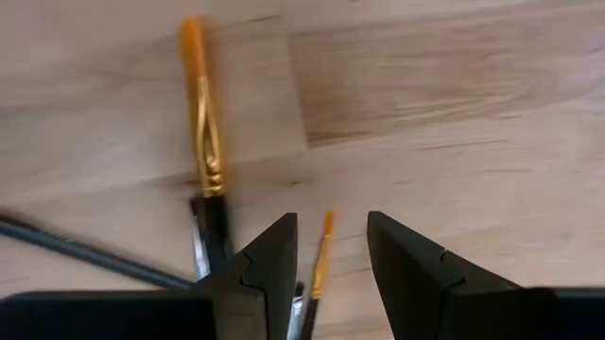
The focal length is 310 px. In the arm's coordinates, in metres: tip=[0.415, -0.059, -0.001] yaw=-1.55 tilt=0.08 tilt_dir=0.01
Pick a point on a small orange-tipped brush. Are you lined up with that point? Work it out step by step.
Small orange-tipped brush: at (319, 255)
Going straight down, the gripper lands at: (336, 212)
Gap right in the image ≈ -0.006 m
Gap up in the image ≈ -0.018 m
Image right, in the arm's axes = (cos(yaw), sin(yaw)) = (cos(-1.55), sin(-1.55)) = (0.021, -1.000)
Image up, in the arm's axes = (-sin(yaw), cos(yaw)) = (1.000, 0.021)
Move = gap right · image right + gap up · image up = -0.006 · (0.021, -1.000) + (-0.018) · (1.000, 0.021) = (-0.018, 0.006) m
New position = tip + move = (0.415, -0.059) + (-0.018, 0.006) = (0.397, -0.053) m
Distance to move = √((-0.018)² + 0.006²) = 0.019 m
Lined up (within 0.02 m)? 0.019 < 0.02, so yes
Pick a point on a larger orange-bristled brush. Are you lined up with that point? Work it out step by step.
Larger orange-bristled brush: at (204, 112)
Going straight down, the gripper lands at: (336, 212)
Gap right in the image ≈ -0.045 m
Gap up in the image ≈ 0.039 m
Image right, in the arm's axes = (cos(yaw), sin(yaw)) = (cos(-1.55), sin(-1.55)) = (0.021, -1.000)
Image up, in the arm's axes = (-sin(yaw), cos(yaw)) = (1.000, 0.021)
Move = gap right · image right + gap up · image up = -0.045 · (0.021, -1.000) + 0.039 · (1.000, 0.021) = (0.038, 0.046) m
New position = tip + move = (0.415, -0.059) + (0.038, 0.046) = (0.453, -0.013) m
Distance to move = √(0.038² + 0.046²) = 0.060 m
Lined up (within 0.02 m)? 0.060 ≥ 0.02, so no
